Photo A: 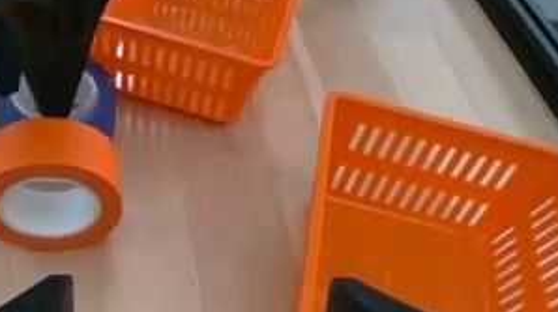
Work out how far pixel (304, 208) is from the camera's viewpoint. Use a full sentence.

In this image, the depth of pixel (304, 208) is roughly 0.316 m.

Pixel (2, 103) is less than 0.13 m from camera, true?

No.

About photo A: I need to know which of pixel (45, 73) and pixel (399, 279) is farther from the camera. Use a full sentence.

Of the two, pixel (45, 73) and pixel (399, 279), the farther is pixel (399, 279).

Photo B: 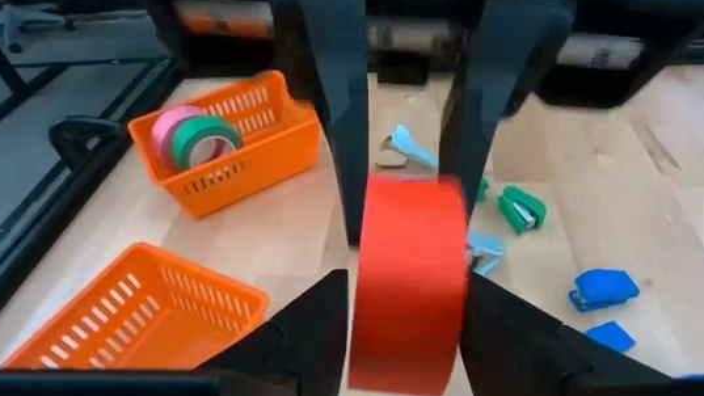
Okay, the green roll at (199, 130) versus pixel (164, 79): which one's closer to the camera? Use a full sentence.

Looking at the green roll at (199, 130) and pixel (164, 79), the camera sits closer to the green roll at (199, 130).

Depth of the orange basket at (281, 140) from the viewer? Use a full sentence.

By my estimate, the orange basket at (281, 140) is 0.364 m from the camera.

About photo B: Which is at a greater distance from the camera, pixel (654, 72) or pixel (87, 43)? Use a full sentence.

When pixel (654, 72) and pixel (87, 43) are compared by camera distance, the farther is pixel (87, 43).

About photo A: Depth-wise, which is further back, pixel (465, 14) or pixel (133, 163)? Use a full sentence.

Of the pair pixel (465, 14) and pixel (133, 163), the one farther out is pixel (465, 14).

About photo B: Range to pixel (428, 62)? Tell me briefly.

From the lens, pixel (428, 62) is about 0.162 m away.

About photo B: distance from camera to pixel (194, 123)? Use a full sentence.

Seen from the camera, pixel (194, 123) lies at a depth of 0.375 m.

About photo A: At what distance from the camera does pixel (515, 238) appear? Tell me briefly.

The depth of pixel (515, 238) is 0.309 m.

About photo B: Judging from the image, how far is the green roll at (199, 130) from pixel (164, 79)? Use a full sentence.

A string stretched from the green roll at (199, 130) to pixel (164, 79) would measure 0.224 m.

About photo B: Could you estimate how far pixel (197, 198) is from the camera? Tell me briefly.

The distance from the camera to pixel (197, 198) is 0.356 m.

